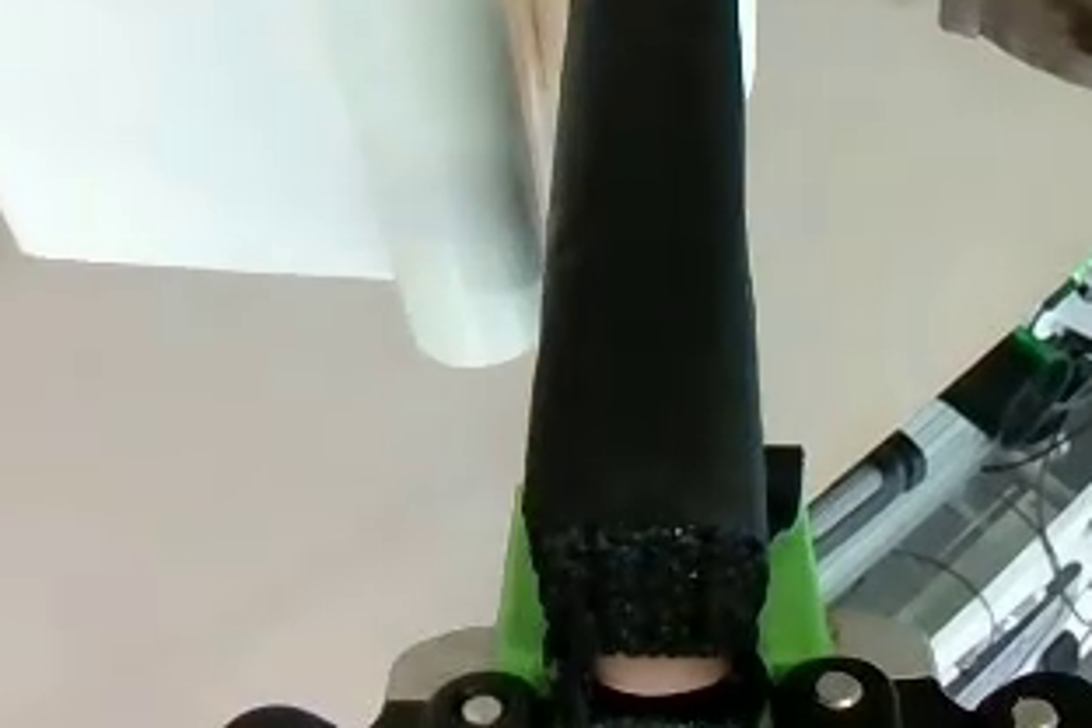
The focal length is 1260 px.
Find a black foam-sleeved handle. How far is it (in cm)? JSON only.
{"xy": [645, 372], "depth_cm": 10.6}
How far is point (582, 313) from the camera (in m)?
0.110
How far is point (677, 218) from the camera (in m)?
0.117
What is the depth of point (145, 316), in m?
0.270
